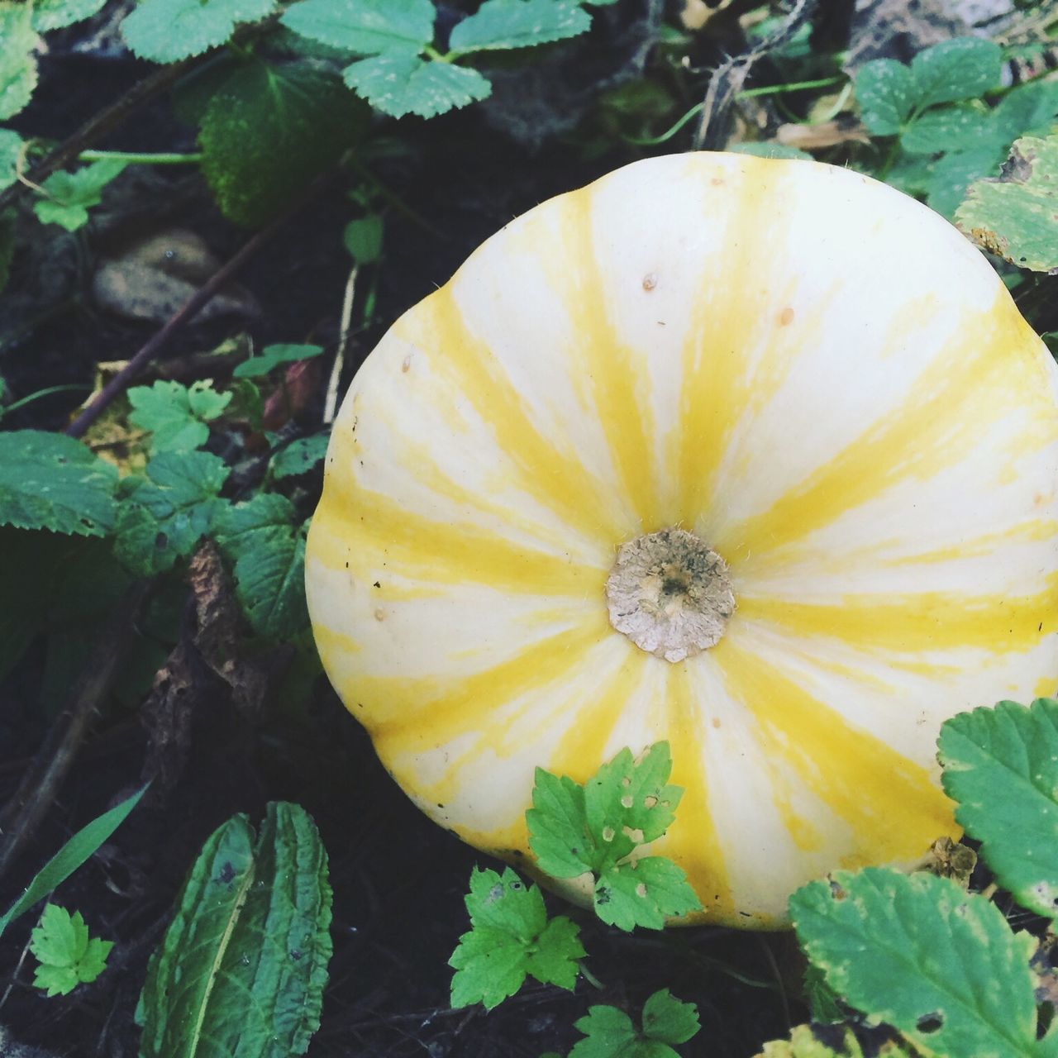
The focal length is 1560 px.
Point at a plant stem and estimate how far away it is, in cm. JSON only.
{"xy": [139, 158], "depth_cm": 51.3}
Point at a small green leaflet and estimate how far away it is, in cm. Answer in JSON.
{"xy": [612, 837], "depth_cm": 35.6}
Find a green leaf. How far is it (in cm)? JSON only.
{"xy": [274, 136], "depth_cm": 49.8}
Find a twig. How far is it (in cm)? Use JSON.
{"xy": [340, 347], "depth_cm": 51.8}
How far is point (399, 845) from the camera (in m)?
0.438
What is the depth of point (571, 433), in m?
0.368
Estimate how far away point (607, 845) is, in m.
0.356
